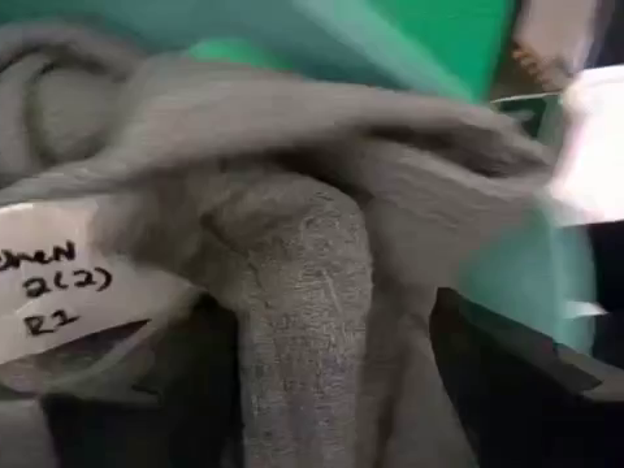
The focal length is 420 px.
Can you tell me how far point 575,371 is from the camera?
2.56 inches

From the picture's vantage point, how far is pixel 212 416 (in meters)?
0.078

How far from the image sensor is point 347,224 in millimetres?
90

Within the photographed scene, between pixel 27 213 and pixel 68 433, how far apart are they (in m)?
0.053

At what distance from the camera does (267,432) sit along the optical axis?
0.284 feet

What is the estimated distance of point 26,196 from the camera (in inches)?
2.96

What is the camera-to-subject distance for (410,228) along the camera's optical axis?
0.337 feet

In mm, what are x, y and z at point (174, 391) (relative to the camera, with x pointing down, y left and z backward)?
(23, 20, -61)

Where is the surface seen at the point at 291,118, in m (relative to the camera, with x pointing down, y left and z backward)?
(-0.022, 0.004, -0.082)

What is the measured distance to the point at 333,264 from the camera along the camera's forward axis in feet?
0.292

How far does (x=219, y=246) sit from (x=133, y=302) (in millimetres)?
22

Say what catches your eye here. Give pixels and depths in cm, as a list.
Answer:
- dark grey towel [306,299]: 8.7 cm

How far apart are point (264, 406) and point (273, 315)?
0.062 ft

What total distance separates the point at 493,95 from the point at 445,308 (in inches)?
8.54

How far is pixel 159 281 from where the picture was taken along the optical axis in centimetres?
8.9
